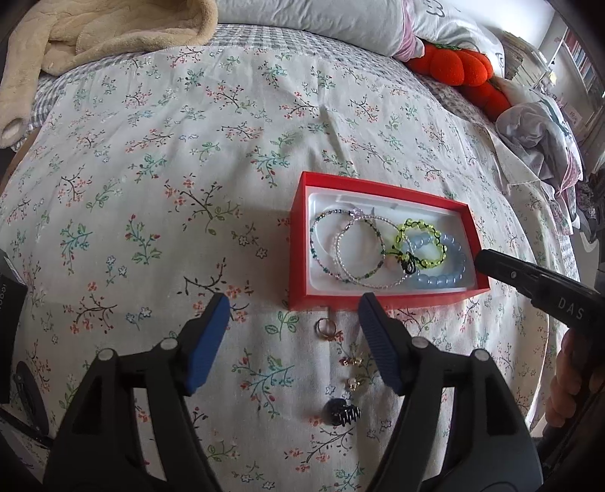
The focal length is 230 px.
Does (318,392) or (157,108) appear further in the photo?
(157,108)

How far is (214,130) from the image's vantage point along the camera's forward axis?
0.835 ft

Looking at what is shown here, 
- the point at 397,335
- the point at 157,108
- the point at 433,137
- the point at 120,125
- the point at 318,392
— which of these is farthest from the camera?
the point at 433,137

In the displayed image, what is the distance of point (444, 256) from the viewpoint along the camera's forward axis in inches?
6.70

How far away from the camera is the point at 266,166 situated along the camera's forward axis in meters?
0.224

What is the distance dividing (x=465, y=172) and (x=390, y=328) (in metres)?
0.429

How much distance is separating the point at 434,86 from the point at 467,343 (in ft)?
2.392

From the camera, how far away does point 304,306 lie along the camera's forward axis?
0.157 m

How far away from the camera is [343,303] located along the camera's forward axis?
149 millimetres

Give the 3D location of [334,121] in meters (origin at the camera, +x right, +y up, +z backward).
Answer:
(0.060, 0.165, -0.296)

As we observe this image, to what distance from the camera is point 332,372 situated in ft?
0.535

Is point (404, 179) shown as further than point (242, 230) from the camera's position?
Yes

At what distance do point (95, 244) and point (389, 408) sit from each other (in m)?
0.297

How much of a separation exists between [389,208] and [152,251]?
207 millimetres

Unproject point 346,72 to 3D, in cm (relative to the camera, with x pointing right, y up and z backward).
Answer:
(9.4, 28.7, -32.2)

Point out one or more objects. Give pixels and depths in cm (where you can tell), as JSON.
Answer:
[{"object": "ring", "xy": [324, 328]}, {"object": "orange plush", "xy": [458, 68]}, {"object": "pale blue bead bracelet", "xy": [442, 279]}, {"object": "red box", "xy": [299, 242], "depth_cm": 15.5}, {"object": "green bead bracelet", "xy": [420, 242]}]

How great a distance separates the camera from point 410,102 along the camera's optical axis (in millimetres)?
345

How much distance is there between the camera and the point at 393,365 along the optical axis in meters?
0.067
